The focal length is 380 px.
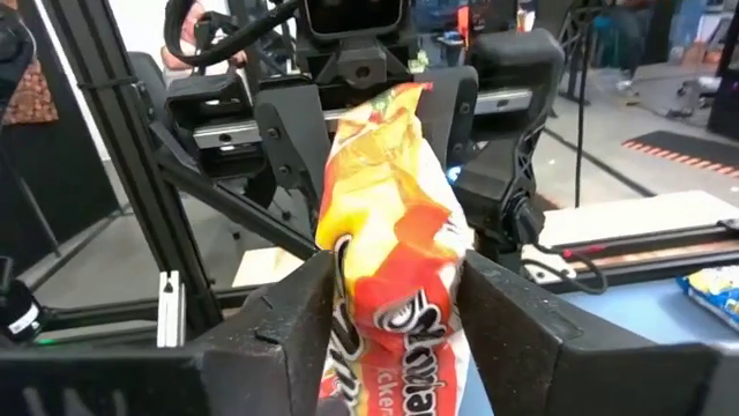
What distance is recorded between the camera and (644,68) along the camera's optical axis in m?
4.391

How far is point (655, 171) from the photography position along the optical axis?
2.379 meters

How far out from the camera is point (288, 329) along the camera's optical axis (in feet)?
0.206

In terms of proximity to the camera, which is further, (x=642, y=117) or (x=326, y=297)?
(x=642, y=117)

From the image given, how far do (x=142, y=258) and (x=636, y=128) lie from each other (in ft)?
12.195

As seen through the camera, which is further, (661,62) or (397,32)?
(661,62)

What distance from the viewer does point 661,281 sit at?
442 millimetres

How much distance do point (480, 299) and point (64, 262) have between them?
2.736 metres

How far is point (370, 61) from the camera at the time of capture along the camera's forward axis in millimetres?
169

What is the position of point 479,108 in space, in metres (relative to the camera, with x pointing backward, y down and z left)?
(-0.184, -0.047, -0.055)

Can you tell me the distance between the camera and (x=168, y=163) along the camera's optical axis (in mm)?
341

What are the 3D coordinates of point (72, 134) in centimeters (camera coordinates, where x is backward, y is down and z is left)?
(-233.8, -44.1, 185.2)

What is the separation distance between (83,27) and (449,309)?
0.349m

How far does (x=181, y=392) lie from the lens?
0.036 m

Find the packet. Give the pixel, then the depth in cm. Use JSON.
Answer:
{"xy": [387, 220], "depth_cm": 9.5}

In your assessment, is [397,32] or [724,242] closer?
[397,32]

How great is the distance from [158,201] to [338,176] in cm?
30.9

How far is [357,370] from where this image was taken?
10.6cm
